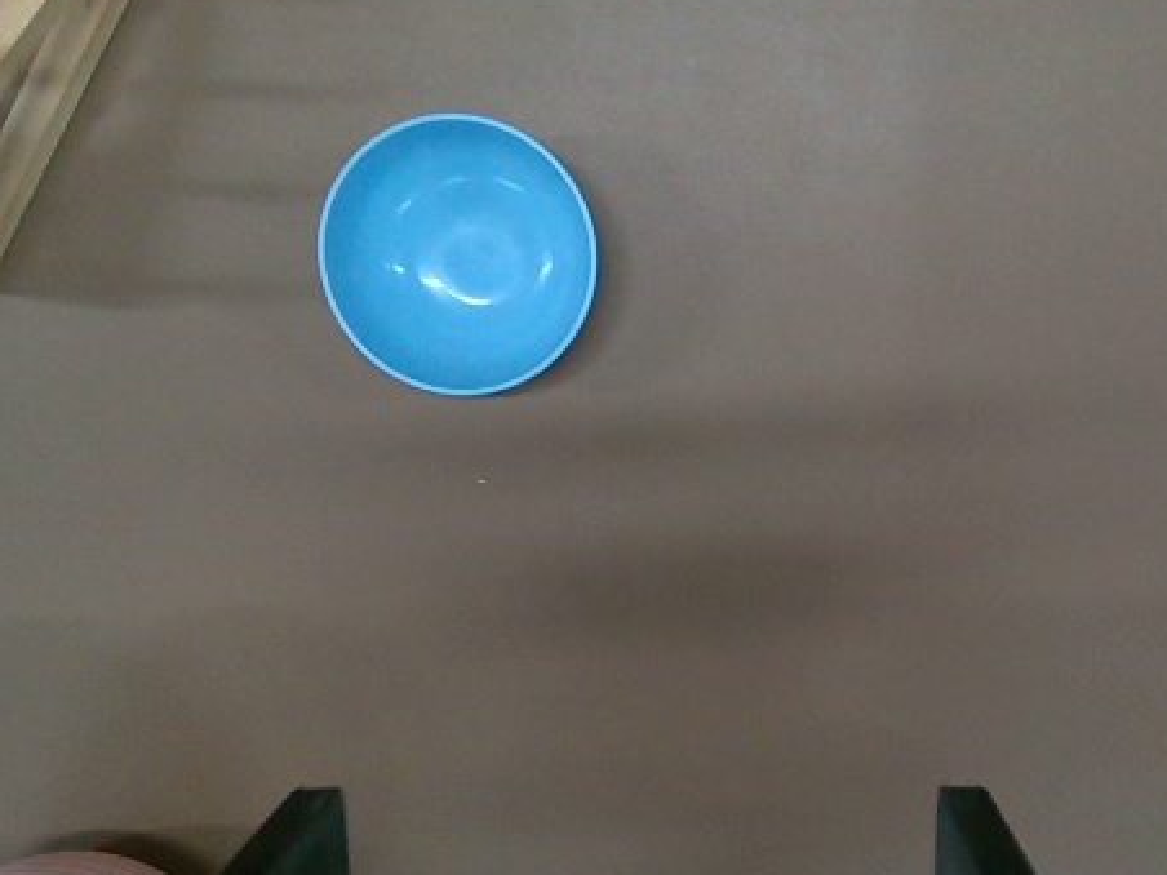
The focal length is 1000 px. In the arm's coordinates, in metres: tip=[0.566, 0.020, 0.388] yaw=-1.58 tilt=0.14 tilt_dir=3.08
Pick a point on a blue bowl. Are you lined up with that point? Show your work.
Blue bowl: pixel (455, 225)
Going straight down, the gripper lands at: (693, 382)
Error right in the picture ≈ -0.120 m
Error up in the picture ≈ 0.086 m
Picture right, in the arm's axes = (cos(yaw), sin(yaw)) = (cos(-1.58), sin(-1.58)) = (-0.009, -1.000)
Picture up, in the arm's axes = (-sin(yaw), cos(yaw)) = (1.000, -0.009)
Move = error right * picture right + error up * picture up = -0.120 * (-0.009, -1.000) + 0.086 * (1.000, -0.009) = (0.087, 0.119) m
New position = tip + move = (0.566, 0.020) + (0.087, 0.119) = (0.653, 0.139) m
Distance to move = sqrt(0.087^2 + 0.119^2) = 0.147 m
Lined up (within 0.02 m)? 0.147 >= 0.02, so no
